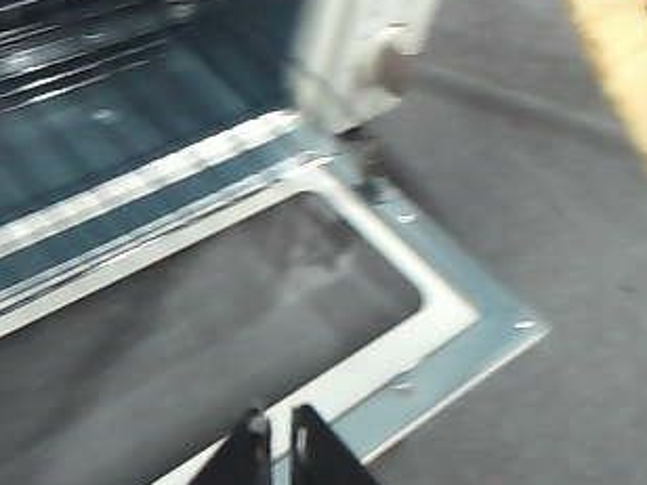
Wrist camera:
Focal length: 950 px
open door position in the image	(143, 372)
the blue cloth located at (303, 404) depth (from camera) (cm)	Not in the image
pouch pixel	No pouch in this image
